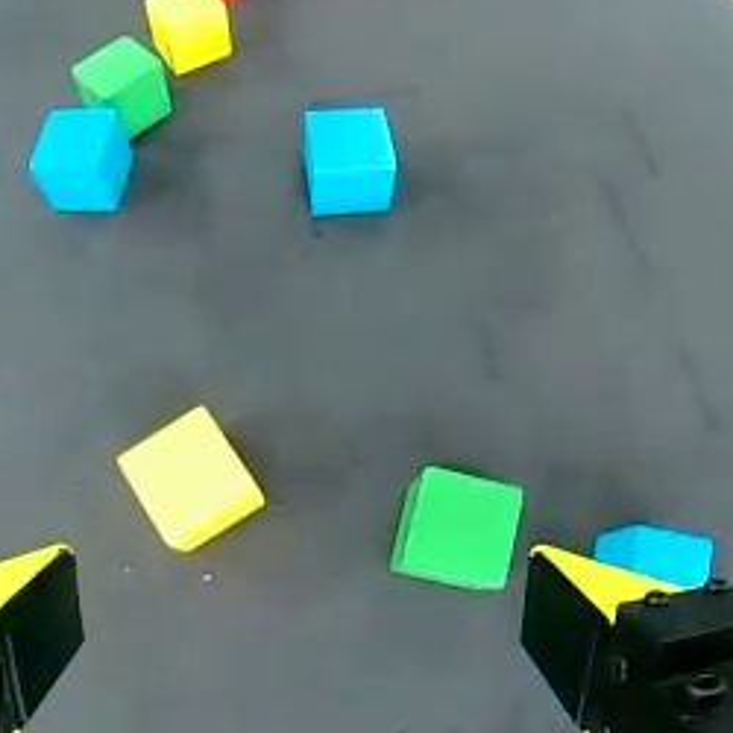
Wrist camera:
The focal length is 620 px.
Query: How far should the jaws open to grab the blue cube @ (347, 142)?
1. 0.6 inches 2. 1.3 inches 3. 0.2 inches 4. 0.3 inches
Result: 2.
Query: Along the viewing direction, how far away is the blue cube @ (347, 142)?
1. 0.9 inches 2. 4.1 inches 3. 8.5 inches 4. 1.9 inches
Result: 3.
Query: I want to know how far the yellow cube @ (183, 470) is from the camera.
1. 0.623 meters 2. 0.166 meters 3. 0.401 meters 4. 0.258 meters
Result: 2.
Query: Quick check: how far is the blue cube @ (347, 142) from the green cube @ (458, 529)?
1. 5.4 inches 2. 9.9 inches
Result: 1.
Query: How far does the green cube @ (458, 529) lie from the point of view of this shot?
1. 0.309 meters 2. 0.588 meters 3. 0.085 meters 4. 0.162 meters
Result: 4.
